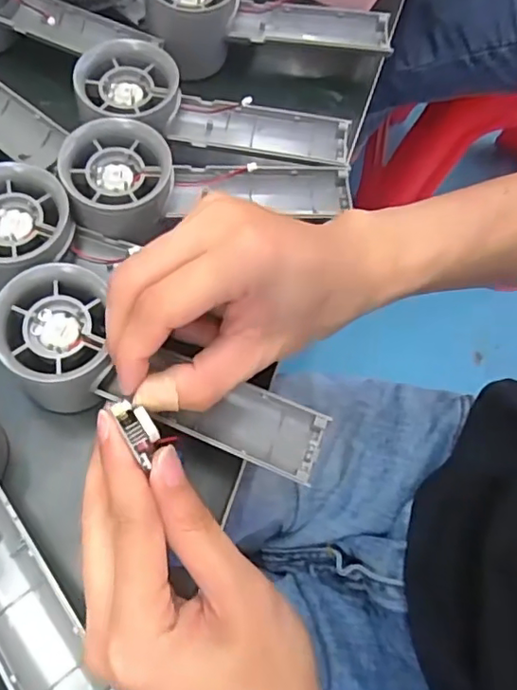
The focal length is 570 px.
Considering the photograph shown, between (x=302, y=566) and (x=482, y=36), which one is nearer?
(x=302, y=566)

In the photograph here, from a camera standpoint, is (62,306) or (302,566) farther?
(302,566)

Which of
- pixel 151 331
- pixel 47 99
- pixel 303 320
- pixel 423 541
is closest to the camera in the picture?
pixel 151 331

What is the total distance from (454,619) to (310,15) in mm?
392

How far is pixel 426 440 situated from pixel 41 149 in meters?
0.335

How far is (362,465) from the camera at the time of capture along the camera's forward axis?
44.1 centimetres

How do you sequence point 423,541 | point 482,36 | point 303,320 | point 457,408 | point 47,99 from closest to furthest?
point 303,320 < point 47,99 < point 423,541 < point 457,408 < point 482,36

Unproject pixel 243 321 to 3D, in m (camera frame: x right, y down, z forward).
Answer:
(-0.009, -0.010, 0.239)

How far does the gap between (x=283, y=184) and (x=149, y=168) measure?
8.0cm

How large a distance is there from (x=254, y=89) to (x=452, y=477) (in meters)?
0.303

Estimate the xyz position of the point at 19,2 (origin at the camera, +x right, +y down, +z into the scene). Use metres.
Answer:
(-0.153, -0.218, 0.334)

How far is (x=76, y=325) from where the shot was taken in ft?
0.841

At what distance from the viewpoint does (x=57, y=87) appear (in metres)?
0.357

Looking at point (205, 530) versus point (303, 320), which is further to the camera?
point (303, 320)

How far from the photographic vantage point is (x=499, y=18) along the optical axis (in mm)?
700

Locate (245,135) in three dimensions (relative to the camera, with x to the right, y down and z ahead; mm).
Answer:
(-11, -126, 339)

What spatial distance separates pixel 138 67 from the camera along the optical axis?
31.2 centimetres

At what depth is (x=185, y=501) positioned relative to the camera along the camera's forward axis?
0.724ft

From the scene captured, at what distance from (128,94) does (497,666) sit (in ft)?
1.266

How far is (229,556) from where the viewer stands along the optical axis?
21.5cm

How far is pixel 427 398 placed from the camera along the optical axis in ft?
1.586

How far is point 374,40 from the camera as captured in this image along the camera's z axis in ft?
1.284

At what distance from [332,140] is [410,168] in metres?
0.764
